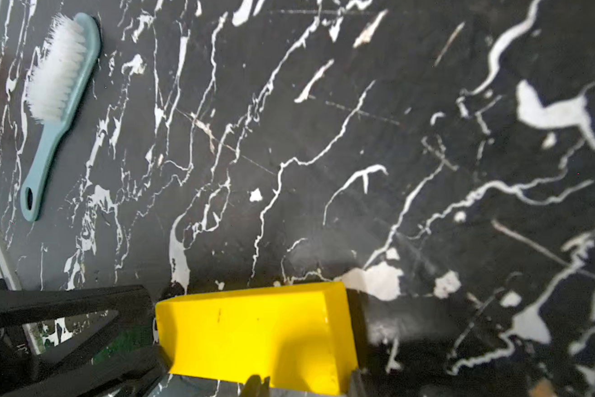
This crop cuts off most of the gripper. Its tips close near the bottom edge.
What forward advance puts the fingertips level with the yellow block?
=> The yellow block is 0.009 m ahead.
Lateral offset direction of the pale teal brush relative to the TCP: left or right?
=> Left, that's it.
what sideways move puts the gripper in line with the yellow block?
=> 0.011 m to the left.
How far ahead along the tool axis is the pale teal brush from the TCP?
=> I'd say 0.134 m.
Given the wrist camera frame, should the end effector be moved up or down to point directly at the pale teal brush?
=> That's a move up.
